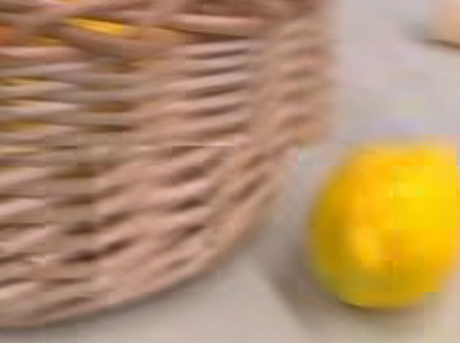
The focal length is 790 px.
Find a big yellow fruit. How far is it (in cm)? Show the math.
Position in the image: (393, 213)
Opposite edges: (390, 146), (390, 306)
Apparent span = 306 − 146 = 160 px
Physical span ≈ 5.2 cm
Depth = focal length × physical span / apparent span = 790 × 5.2 / 160 = 25.7 cm
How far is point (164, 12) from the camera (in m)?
0.197
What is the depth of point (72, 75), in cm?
19.5
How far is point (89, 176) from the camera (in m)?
0.207
